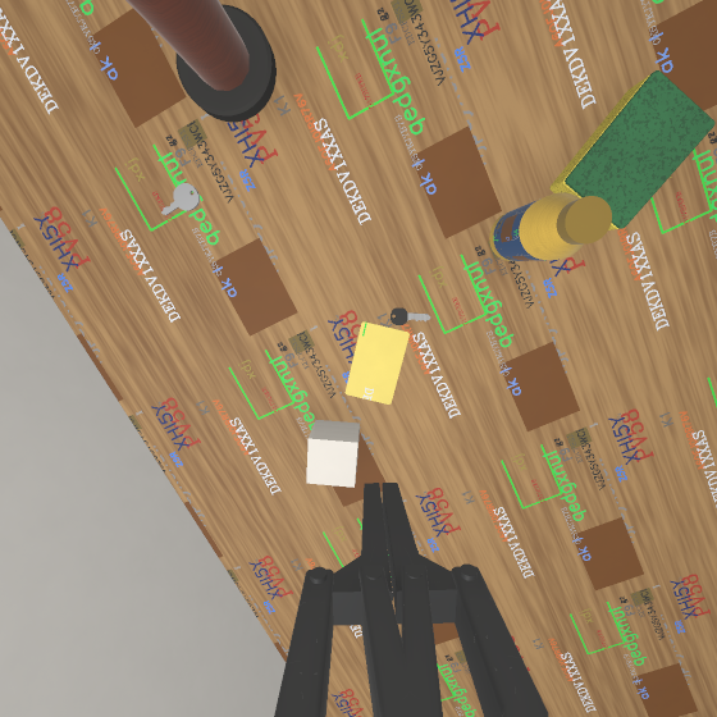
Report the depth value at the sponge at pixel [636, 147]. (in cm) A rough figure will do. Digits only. 34
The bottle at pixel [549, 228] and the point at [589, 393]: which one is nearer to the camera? bottle at pixel [549, 228]
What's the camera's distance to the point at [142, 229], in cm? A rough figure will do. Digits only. 42
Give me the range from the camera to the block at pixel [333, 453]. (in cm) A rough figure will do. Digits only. 41
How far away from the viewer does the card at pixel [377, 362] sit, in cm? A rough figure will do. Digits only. 44
